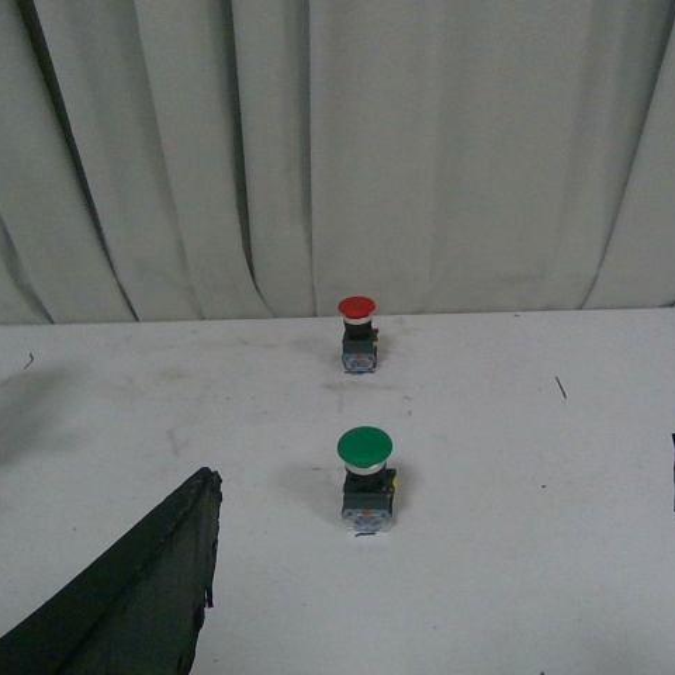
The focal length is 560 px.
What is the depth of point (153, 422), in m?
0.541
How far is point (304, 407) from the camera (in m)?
0.554
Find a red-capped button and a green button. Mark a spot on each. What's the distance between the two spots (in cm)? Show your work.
Red-capped button: at (356, 308), depth ≈ 57.0 cm
Green button: at (366, 446), depth ≈ 38.8 cm
Offset in the image plane ≈ 10.8 cm
Depth offset = 57.0 - 38.8 = 18.2 cm
Distance = √(offset in the image plane² + depth offset²) = √(10.8² + 18.2²) = 21.2 cm
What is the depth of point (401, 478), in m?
0.465
